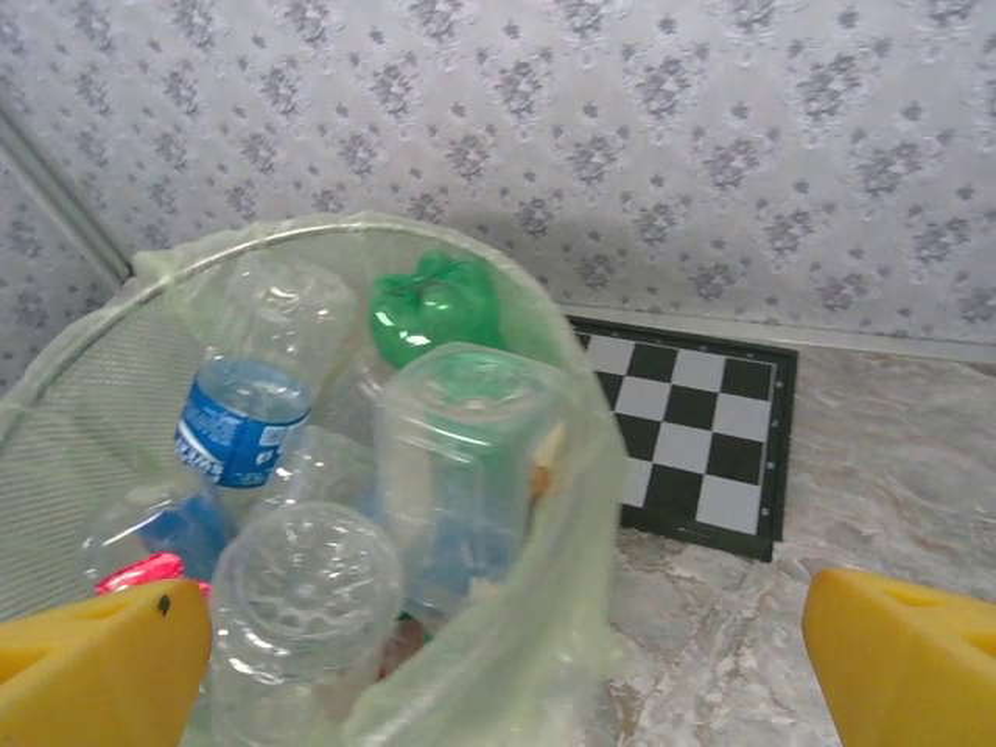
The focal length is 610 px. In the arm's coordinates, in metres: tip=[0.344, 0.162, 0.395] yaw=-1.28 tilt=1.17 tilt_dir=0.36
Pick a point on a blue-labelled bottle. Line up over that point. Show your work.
Blue-labelled bottle: at (241, 420)
Spot straight below the gripper: below the image
Error right in the image ≈ -0.157 m
Error up in the image ≈ 0.153 m
Image right, in the arm's axes = (cos(yaw), sin(yaw)) = (cos(-1.28), sin(-1.28)) = (0.287, -0.958)
Image up, in the arm's axes = (-sin(yaw), cos(yaw)) = (0.958, 0.287)
Move = error right · image right + error up · image up = -0.157 · (0.287, -0.958) + 0.153 · (0.958, 0.287) = (0.102, 0.194) m
New position = tip + move = (0.344, 0.162) + (0.102, 0.194) = (0.446, 0.356) m
Distance to move = √(0.102² + 0.194²) = 0.219 m
Lined up to begin with (within 0.02 m)? 0.219 ≥ 0.02, so no
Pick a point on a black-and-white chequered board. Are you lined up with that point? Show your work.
Black-and-white chequered board: at (693, 436)
Spot straight below the gripper: below the image
Error right in the image ≈ 0.102 m
Error up in the image ≈ 0.248 m
Image right, in the arm's axes = (cos(yaw), sin(yaw)) = (cos(-1.28), sin(-1.28)) = (0.287, -0.958)
Image up, in the arm's axes = (-sin(yaw), cos(yaw)) = (0.958, 0.287)
Move = error right · image right + error up · image up = 0.102 · (0.287, -0.958) + 0.248 · (0.958, 0.287) = (0.267, -0.027) m
New position = tip + move = (0.344, 0.162) + (0.267, -0.027) = (0.611, 0.135) m
Distance to move = √(0.267² + (-0.027)²) = 0.268 m
Lined up (within 0.02 m)? 0.268 ≥ 0.02, so no
